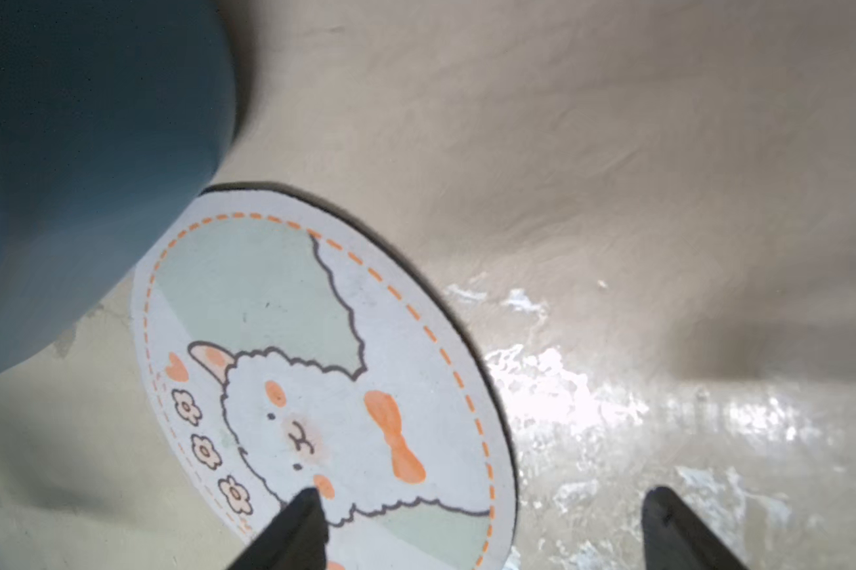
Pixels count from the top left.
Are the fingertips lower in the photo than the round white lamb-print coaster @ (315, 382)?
Yes.
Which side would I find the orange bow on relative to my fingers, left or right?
In this image, the orange bow sits on the gripper's left.
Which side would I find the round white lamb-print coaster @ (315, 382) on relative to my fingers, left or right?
In this image, the round white lamb-print coaster sits on the gripper's left.
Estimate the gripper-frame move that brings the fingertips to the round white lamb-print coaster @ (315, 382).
In the end effector's own frame, reaching the round white lamb-print coaster @ (315, 382) takes a move of 6.6 cm left, 2.4 cm down and 7.0 cm forward.
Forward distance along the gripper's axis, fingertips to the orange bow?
Ignoring sideways offset, the orange bow is ahead of the fingertips along the tool axis by 5.4 cm.
